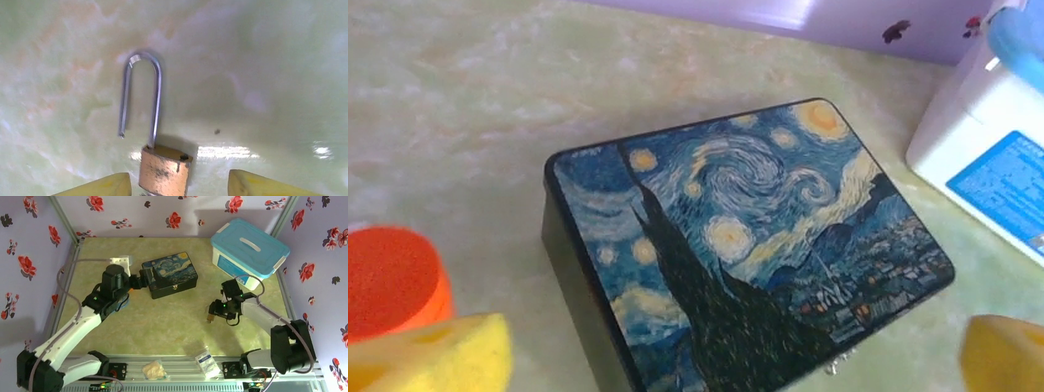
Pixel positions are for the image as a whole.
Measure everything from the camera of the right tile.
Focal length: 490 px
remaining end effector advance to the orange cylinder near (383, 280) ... 7.8cm
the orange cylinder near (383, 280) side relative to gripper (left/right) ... left
